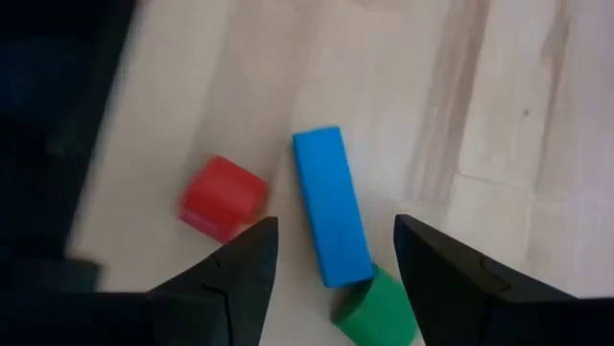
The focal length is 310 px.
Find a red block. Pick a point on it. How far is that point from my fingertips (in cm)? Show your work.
Where the fingertips would meet: pixel (338, 227), depth ~ 10.9 cm
Red block: pixel (224, 195), depth ~ 13.7 cm
Forward = object depth - fingertip depth = 13.7 - 10.9 = 2.8 cm
Right of the fingertips ~ -4.7 cm
Down from the fingertips ~ -0.9 cm
Total distance = sqrt(forward**2 + right**2 + down**2) = sqrt(2.8**2 + (-4.7)**2 + (-0.9)**2) = 5.5 cm
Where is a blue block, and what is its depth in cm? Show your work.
Location: (343, 259)
Opposite edges: (313, 131), (350, 282)
Size in pixels = sqrt((350 - 313)**2 + (282 - 131)**2) = 155 px
Actual size ~ 7.2 cm
Depth = focal length * actual size / size in pixels = 310 * 7.2 / 155 = 14.4 cm
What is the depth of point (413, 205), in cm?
16.2
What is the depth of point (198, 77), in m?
0.160
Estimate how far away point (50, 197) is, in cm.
15.2
